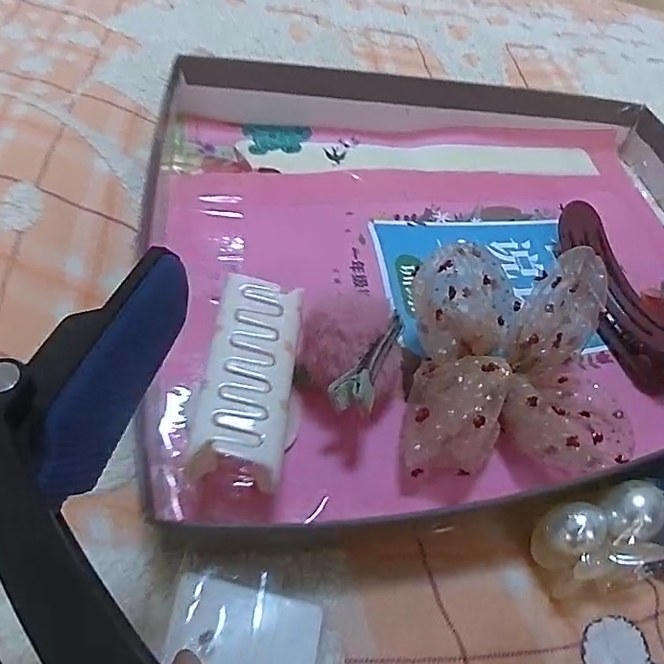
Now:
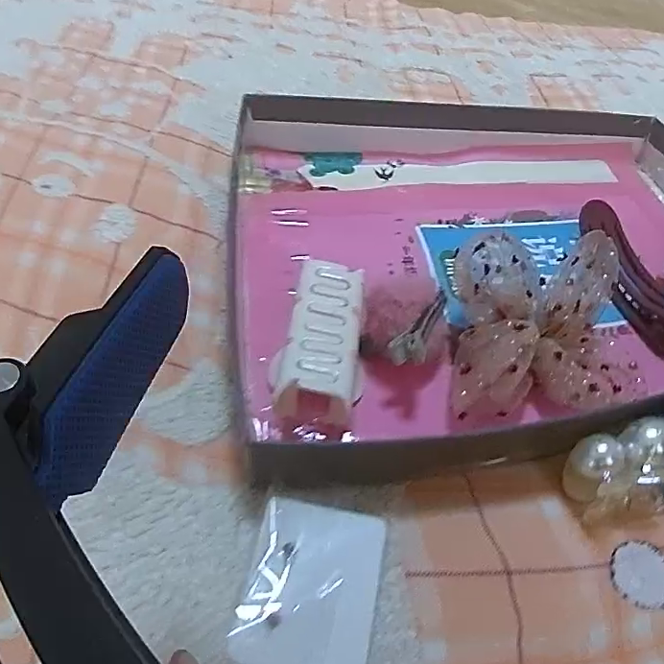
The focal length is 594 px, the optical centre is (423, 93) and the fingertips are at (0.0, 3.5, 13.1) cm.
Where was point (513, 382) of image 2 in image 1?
[478, 436]
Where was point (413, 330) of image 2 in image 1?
[359, 369]
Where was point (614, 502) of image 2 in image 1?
[590, 583]
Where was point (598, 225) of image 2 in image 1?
[582, 238]
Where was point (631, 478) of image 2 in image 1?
[613, 558]
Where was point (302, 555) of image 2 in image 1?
[222, 646]
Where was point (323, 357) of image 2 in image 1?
[246, 410]
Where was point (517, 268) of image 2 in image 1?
[488, 289]
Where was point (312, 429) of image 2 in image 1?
[235, 485]
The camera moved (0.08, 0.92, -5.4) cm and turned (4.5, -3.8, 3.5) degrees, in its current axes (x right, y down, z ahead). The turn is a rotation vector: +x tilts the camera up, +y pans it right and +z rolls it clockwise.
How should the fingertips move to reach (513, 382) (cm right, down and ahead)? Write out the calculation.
Match in image 1: (478, 436)
Lens distortion: too large to triangulate
Depth by eye ≈ 21.2 cm
Right of the camera ≈ 3.6 cm
Down from the camera ≈ 11.4 cm
From the fingertips = (right, down, depth) − fingertips = (3.6, 11.4, 21.2) − (0.0, 3.5, 13.1) = (3.6, 7.9, 8.1) cm
Would closing now pinch that exact spot? no
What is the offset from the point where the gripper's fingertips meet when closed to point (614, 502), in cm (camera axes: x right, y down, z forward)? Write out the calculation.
Match in image 1: (590, 583)
Lens distortion: too large to triangulate
Depth by eye ≈ 17.4 cm
Right of the camera ≈ 7.1 cm
Down from the camera ≈ 15.3 cm
From the fingertips = (right, down, depth) − fingertips = (7.1, 15.3, 17.4) − (0.0, 3.5, 13.1) = (7.1, 11.8, 4.3) cm
Would closing now pinch that exact spot? no
